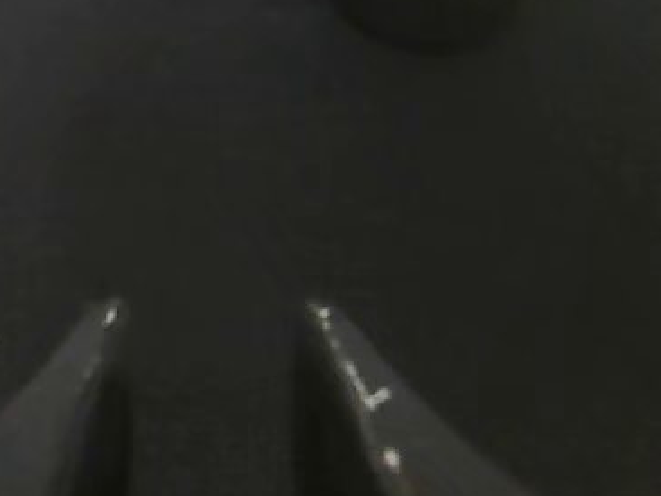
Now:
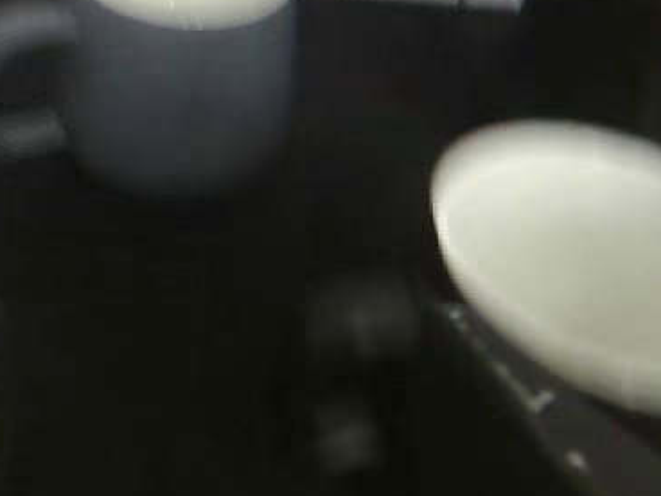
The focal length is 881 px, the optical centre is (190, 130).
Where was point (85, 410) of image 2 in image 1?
out of view
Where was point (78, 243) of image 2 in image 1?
out of view
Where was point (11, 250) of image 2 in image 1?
out of view
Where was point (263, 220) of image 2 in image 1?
out of view
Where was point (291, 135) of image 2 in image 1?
out of view
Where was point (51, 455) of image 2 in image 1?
out of view
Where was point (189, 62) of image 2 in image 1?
out of view
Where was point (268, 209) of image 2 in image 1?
out of view
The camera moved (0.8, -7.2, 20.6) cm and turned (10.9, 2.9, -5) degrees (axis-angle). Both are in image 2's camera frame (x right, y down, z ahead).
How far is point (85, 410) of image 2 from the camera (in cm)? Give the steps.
Same point in image 1: out of view, so can't triangulate
Depth by eye ~ 24.0 cm
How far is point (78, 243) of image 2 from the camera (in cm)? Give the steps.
Same point in image 1: out of view, so can't triangulate
Depth by eye ~ 29.1 cm
